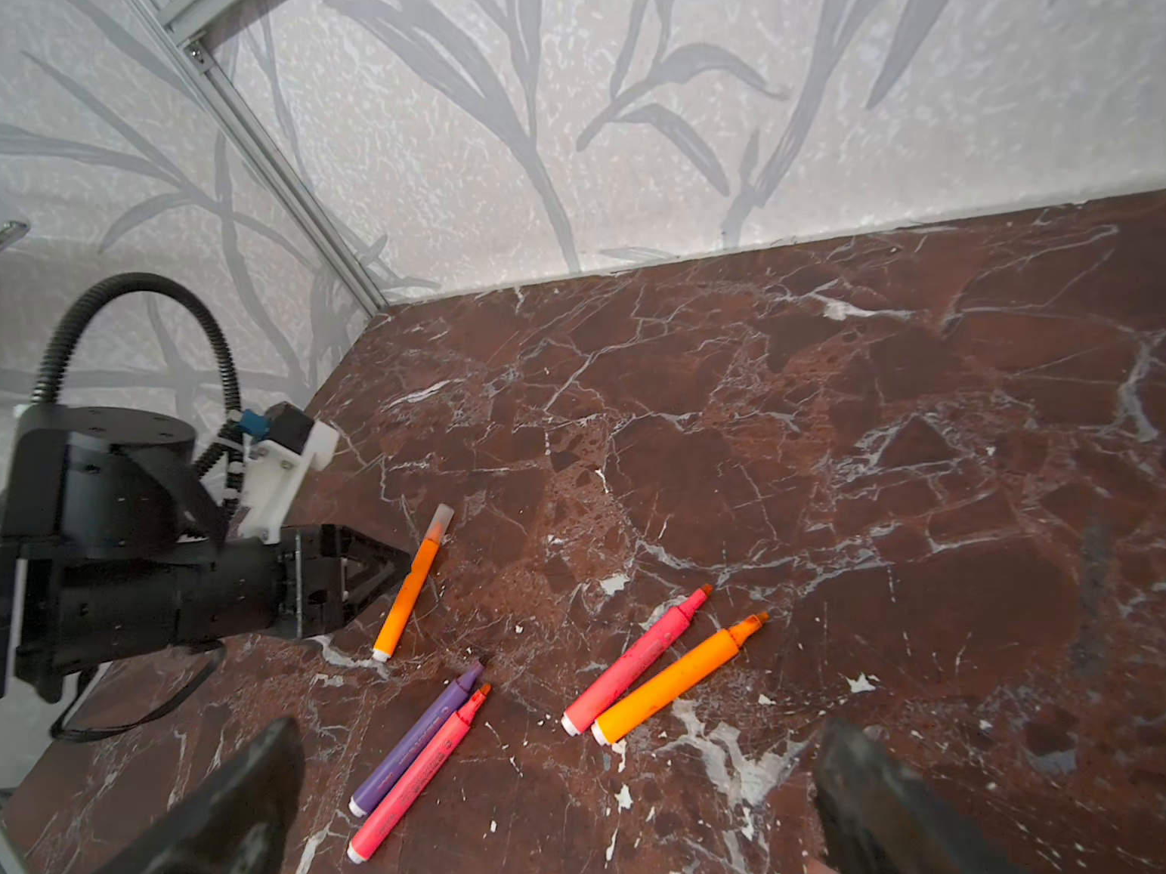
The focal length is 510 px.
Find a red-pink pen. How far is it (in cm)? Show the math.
Location: (670, 626)
Edges: (566, 730), (710, 585)
Size in pixels = √((710 − 566)² + (730 − 585)²) = 204 px
True size ≈ 12.3 cm
Depth = focal length × true size ÷ size in pixels = 510 × 12.3 ÷ 204 = 30.8 cm
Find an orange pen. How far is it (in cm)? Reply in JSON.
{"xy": [408, 594], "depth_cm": 43.0}
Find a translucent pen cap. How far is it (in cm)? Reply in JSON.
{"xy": [443, 510], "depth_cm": 47.7}
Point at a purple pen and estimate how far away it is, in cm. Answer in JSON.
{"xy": [378, 783], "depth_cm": 33.7}
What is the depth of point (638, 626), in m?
0.344
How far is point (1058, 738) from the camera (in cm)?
23.2
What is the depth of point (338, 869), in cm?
32.7
